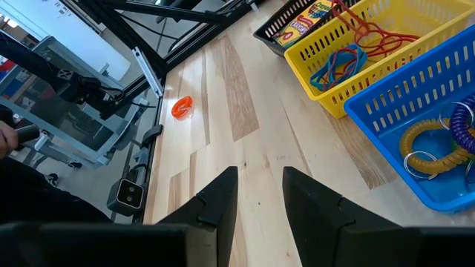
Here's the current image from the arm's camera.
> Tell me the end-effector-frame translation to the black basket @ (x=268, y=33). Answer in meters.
It's 0.039 meters right, 0.074 meters up and 0.353 meters forward.
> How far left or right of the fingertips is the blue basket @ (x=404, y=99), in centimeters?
14.2 centimeters right, roughly.
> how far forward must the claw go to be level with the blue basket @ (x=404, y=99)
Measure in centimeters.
It's 12.3 centimeters.
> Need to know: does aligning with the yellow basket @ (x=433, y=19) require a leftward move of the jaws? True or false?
false
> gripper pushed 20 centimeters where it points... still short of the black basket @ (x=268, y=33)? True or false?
true
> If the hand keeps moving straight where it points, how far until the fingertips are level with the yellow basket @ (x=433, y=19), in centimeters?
It's 17.9 centimeters.
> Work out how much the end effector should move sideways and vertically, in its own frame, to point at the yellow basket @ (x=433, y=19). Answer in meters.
Shift 0.190 meters right and 0.080 meters up.
